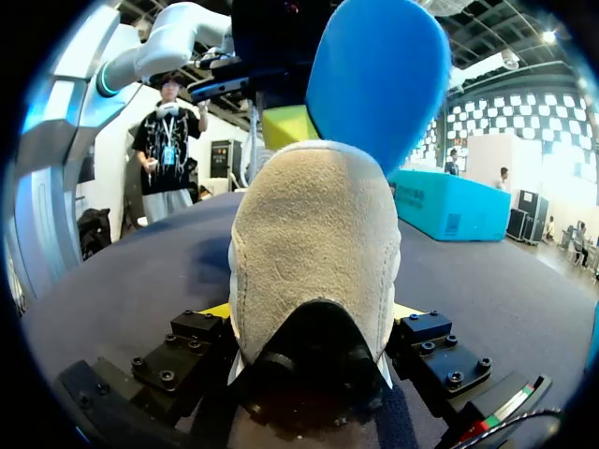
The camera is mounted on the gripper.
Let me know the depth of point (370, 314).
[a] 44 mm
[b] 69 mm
b
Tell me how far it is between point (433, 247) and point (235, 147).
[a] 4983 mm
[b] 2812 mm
a
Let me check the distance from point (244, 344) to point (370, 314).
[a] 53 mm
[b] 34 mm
a
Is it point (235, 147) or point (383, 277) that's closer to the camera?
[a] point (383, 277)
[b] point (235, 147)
a
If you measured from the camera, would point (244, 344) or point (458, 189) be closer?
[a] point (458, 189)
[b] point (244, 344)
b
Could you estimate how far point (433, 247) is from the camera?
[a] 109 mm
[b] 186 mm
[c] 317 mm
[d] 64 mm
c
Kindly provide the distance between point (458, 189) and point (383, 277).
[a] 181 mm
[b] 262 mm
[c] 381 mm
c
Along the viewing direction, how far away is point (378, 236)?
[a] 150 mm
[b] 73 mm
b
